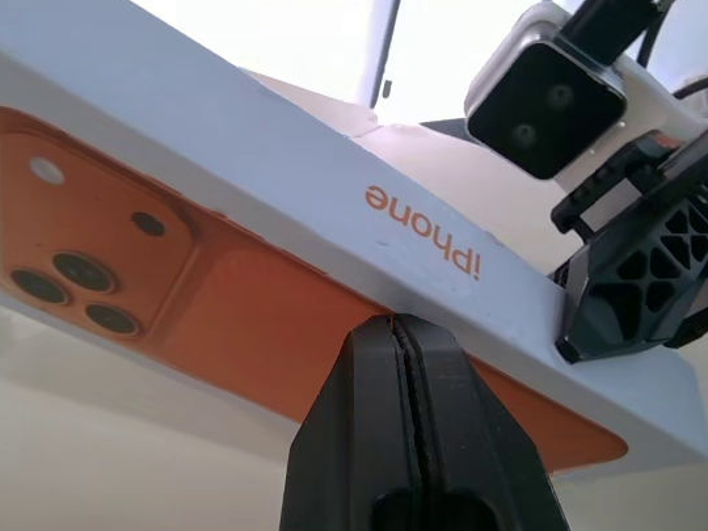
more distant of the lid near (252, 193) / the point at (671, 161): point at (671, 161)
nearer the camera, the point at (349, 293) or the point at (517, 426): point at (517, 426)
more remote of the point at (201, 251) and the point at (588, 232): point at (588, 232)
